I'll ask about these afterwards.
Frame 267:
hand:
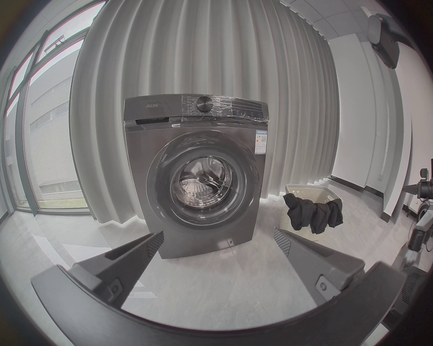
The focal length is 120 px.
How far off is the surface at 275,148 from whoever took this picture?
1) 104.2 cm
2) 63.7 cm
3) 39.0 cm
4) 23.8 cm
1
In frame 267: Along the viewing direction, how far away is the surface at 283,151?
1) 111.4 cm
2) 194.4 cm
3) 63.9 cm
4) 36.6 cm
1
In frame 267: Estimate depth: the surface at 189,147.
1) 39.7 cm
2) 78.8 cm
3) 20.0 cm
1
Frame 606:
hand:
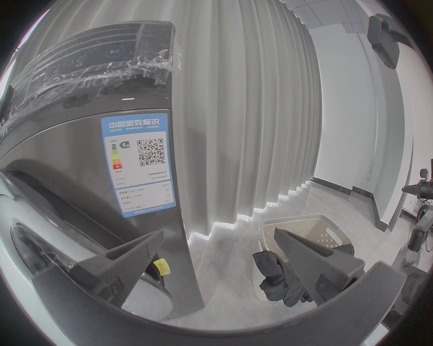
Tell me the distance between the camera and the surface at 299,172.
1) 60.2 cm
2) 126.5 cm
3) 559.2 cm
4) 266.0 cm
2
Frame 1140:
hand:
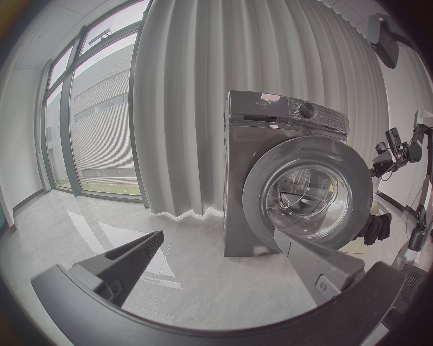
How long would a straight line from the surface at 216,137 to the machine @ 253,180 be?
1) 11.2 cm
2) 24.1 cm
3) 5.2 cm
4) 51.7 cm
4
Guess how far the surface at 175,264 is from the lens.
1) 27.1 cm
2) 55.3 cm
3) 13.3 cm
2
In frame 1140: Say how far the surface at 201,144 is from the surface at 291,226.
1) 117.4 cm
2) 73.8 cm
2
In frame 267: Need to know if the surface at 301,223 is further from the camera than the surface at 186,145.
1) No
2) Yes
2
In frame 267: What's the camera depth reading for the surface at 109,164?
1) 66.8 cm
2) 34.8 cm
1
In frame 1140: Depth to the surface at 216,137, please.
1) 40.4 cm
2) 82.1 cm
2
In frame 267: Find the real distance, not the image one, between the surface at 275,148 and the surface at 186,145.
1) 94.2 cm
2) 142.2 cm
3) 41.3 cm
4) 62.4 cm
1
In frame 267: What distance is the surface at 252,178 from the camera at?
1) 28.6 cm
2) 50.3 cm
2
